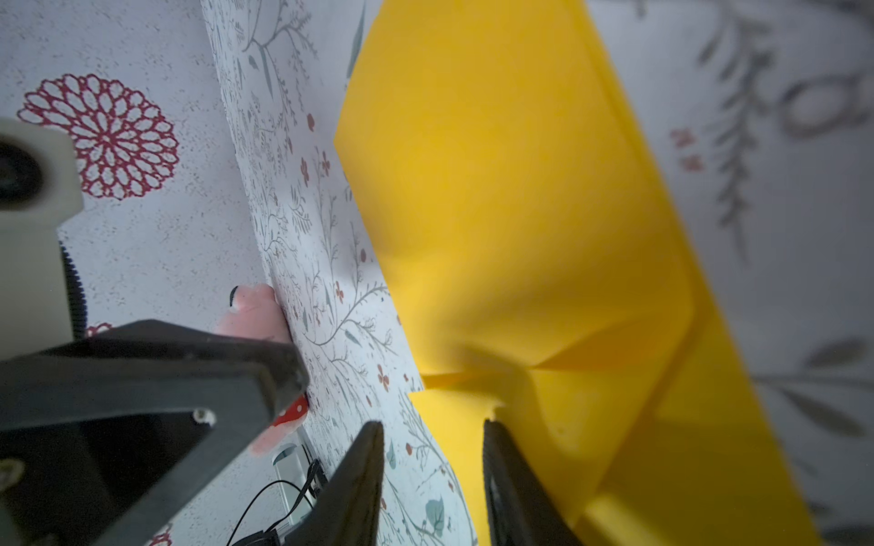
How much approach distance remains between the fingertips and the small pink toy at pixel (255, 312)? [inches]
approx. 10.8 in
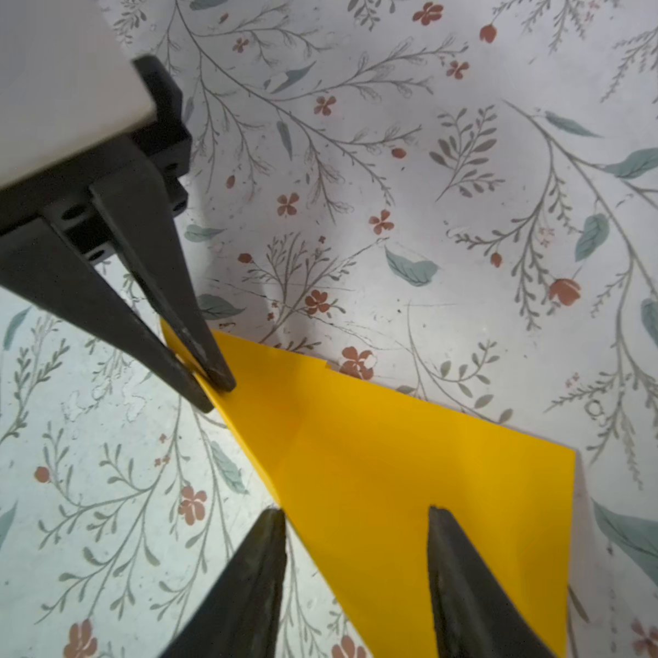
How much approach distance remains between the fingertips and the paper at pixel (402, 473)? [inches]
approx. 1.6 in
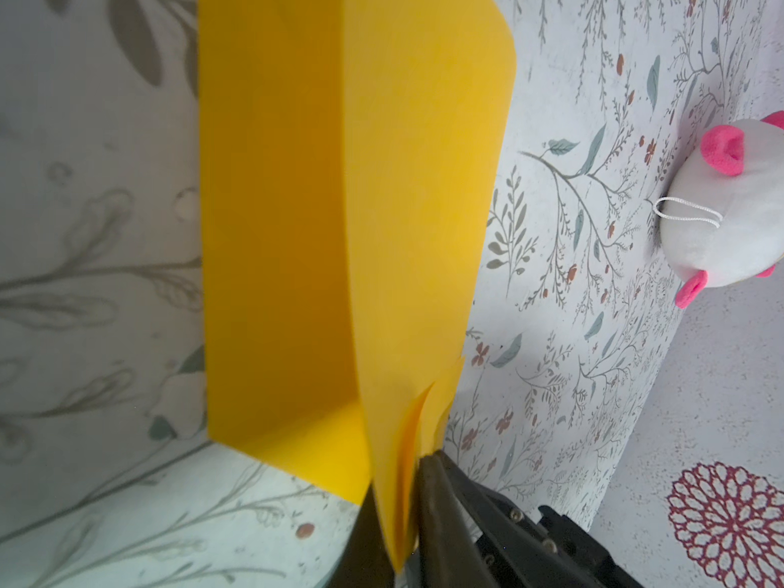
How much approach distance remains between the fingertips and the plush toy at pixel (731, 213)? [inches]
approx. 6.7 in
